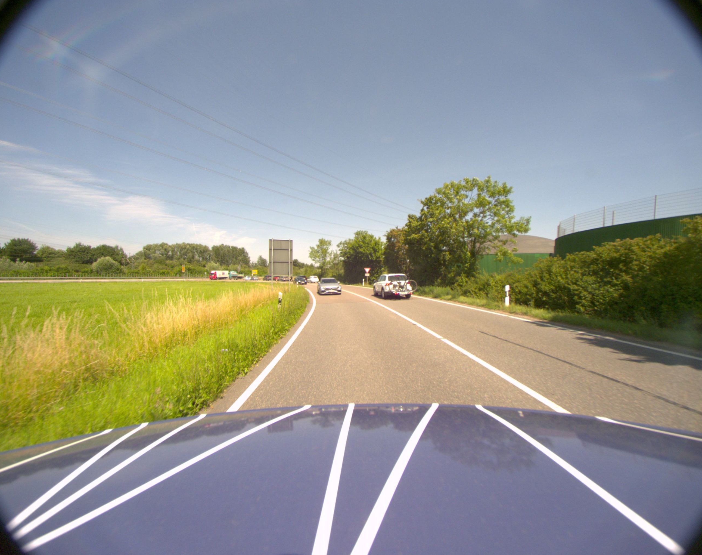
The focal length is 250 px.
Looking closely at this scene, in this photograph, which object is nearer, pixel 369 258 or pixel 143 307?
pixel 143 307

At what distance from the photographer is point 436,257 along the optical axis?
19.8 m

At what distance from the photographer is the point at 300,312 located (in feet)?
34.5

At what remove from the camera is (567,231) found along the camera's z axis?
21.5 metres

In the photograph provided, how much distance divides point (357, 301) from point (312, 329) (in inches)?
327

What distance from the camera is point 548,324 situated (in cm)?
731

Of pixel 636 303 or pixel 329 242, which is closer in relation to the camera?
pixel 636 303

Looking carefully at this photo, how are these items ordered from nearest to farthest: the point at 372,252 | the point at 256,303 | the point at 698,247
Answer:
the point at 698,247
the point at 256,303
the point at 372,252

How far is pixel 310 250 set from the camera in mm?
60819

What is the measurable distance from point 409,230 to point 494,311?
14762mm

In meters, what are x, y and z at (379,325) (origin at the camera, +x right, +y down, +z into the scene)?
(0.97, 1.62, 8.35)

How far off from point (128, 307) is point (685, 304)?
30.6 m

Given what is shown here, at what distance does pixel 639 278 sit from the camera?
716cm

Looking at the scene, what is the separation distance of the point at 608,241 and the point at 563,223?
17.9ft

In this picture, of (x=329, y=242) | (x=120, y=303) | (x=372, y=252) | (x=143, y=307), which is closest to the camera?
(x=143, y=307)

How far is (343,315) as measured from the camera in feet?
35.0

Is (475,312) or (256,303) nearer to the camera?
(475,312)

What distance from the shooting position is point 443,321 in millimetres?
8688

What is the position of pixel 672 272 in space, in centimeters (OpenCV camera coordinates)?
(863, -13, 659)

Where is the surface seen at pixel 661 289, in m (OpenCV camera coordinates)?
(8.28, 0.31, 6.55)

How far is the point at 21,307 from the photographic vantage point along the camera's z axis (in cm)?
1910

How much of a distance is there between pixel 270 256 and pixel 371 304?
31.2 ft

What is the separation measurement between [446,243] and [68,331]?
23.2 meters
